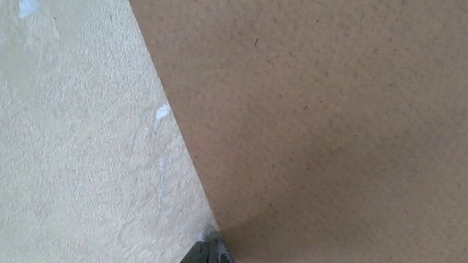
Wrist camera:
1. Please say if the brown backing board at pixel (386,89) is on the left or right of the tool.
right
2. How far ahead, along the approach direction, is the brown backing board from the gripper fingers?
roughly 11 millimeters
